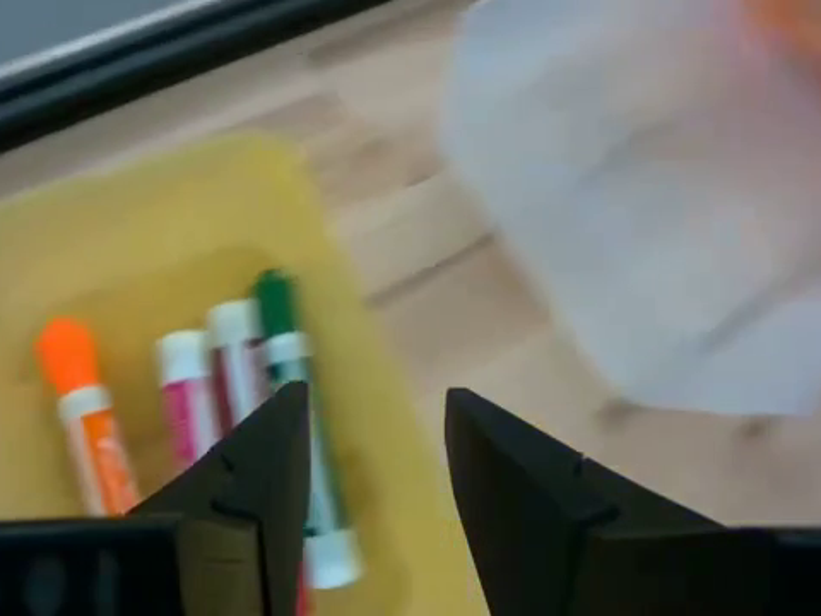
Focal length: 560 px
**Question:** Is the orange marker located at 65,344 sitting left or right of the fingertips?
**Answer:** Left.

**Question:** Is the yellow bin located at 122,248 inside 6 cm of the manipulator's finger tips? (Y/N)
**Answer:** N.

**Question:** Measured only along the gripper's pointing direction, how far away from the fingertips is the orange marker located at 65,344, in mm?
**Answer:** 90 mm.

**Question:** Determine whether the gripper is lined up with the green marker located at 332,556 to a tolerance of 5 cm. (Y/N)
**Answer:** N.

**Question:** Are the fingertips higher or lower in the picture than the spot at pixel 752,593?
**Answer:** Higher.

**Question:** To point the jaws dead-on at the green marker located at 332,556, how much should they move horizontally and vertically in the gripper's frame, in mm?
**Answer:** 11 mm left / 76 mm down.

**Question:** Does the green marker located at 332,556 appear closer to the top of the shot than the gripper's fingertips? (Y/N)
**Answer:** N.

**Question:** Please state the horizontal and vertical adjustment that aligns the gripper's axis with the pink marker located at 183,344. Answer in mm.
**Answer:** 66 mm left / 25 mm down.

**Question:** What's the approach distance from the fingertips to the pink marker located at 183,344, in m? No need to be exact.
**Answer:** 0.09 m.

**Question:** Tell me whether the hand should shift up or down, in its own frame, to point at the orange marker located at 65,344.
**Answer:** Down.

